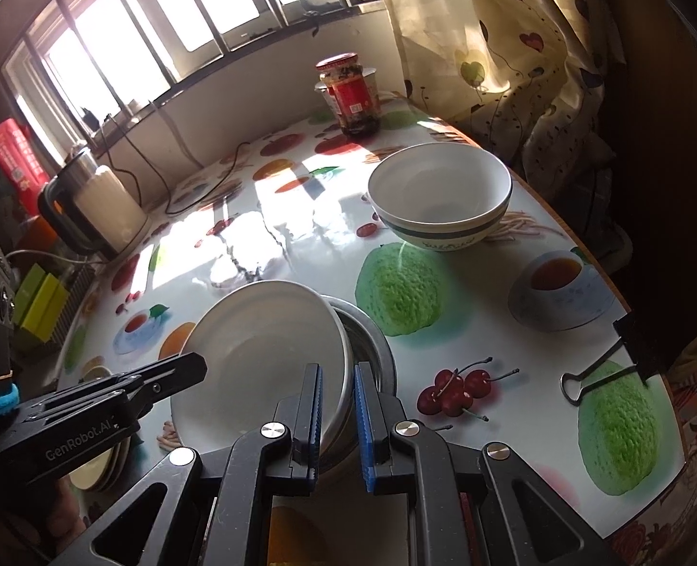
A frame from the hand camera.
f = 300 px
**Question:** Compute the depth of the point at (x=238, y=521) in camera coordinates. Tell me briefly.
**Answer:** Maybe 0.041 metres.

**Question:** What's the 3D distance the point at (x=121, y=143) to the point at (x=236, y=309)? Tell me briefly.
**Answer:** About 0.694 metres.

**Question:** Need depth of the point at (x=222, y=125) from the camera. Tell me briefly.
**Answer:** That's 0.565 metres.

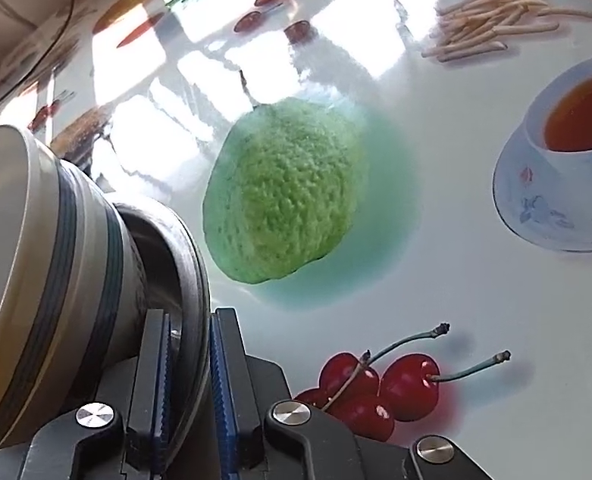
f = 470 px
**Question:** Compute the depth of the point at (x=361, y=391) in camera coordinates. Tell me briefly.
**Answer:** Maybe 0.128 metres.

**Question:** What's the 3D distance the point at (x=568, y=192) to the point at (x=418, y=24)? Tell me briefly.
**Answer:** About 0.105 metres.

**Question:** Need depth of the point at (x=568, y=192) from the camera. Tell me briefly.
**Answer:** That's 0.124 metres.

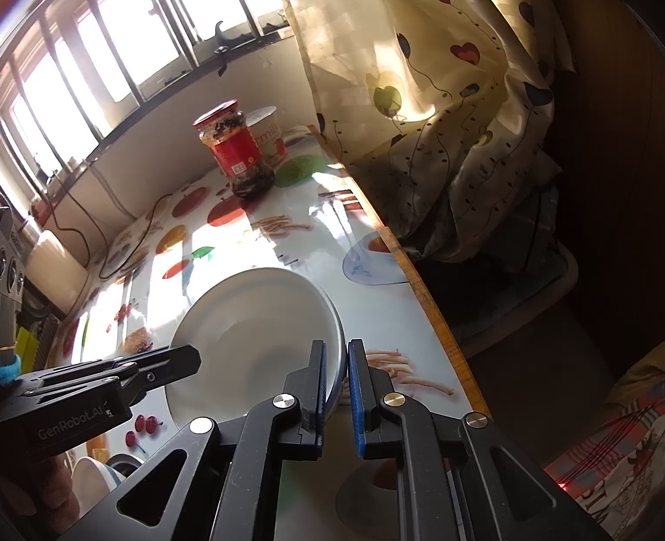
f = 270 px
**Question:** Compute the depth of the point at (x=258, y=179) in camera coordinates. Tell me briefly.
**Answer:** Maybe 0.334 metres.

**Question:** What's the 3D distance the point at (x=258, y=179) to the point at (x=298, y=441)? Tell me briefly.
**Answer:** About 0.332 metres.

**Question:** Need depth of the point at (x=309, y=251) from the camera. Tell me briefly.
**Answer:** That's 0.242 metres.

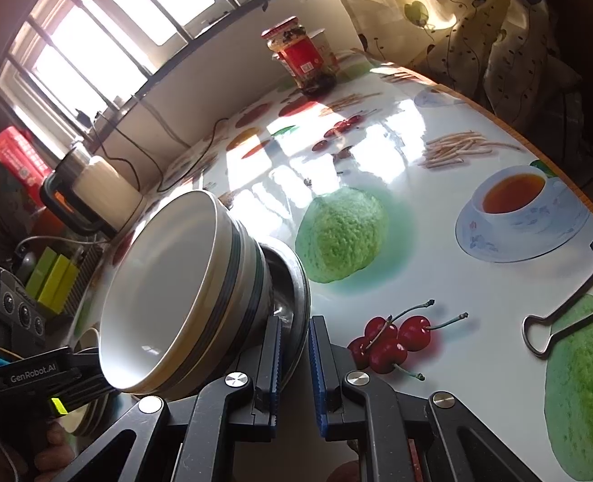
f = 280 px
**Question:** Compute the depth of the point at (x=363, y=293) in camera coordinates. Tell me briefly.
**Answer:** Maybe 0.157 metres.

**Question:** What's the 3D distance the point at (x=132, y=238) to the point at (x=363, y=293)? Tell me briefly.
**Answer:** About 0.491 metres.

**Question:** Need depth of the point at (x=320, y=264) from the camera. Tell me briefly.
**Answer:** That's 0.189 metres.

